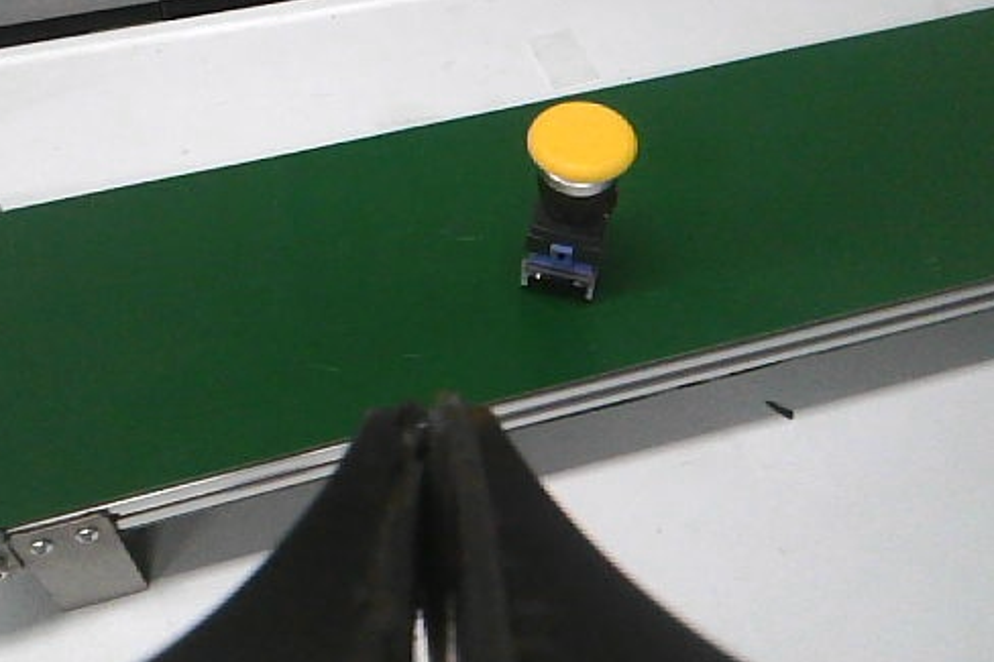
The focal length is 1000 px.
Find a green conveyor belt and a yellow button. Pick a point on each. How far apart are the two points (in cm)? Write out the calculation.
Green conveyor belt: pixel (41, 361), depth: about 38.5 cm
Yellow button: pixel (579, 141), depth: about 34.8 cm
Offset across the image: about 21.6 cm
Depth offset = 38.5 - 34.8 = 3.7 cm
Straight-line distance = sqrt(offset across the image^2 + depth offset^2) = sqrt(21.6^2 + 3.7^2) = 21.9 cm
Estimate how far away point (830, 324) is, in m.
0.393
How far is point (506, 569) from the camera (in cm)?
8.0
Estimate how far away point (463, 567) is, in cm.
8.4
